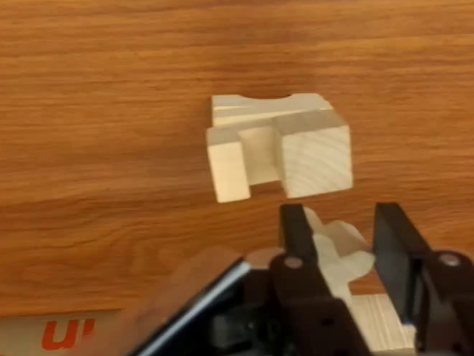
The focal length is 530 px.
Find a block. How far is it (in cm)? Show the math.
Pixel: (313, 132)
Edge pixels: (277, 157), (350, 149)
Size in the image = sqrt((350 - 277)**2 + (157 - 149)**2) = 73 px
Physical size ~ 3.0 cm
Depth = focal length * physical size / size in the image = 530 * 3.0 / 73 = 21.8 cm
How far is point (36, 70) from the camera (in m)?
0.280
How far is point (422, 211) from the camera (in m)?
0.338
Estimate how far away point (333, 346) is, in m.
0.090
